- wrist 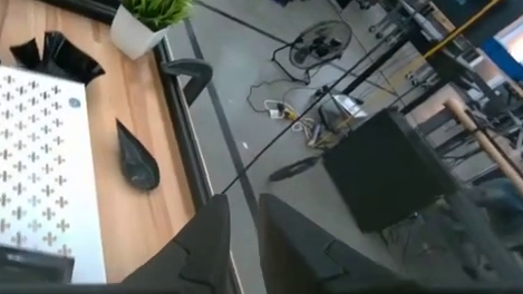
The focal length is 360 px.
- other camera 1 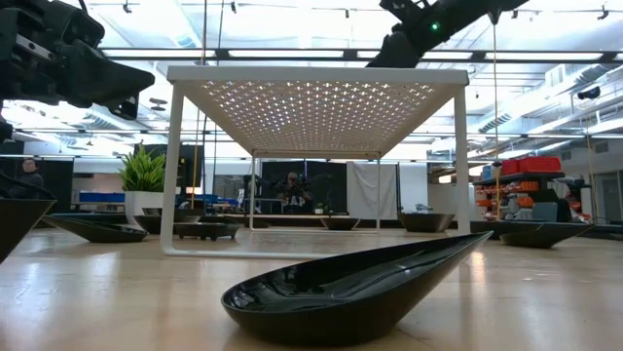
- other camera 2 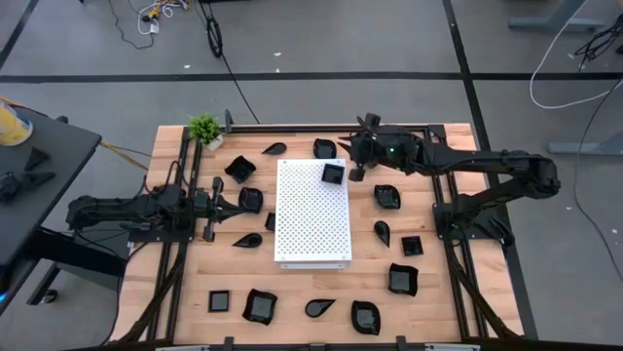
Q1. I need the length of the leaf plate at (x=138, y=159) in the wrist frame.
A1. 3.8 inches

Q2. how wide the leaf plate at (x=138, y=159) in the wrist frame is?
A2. 1.5 inches

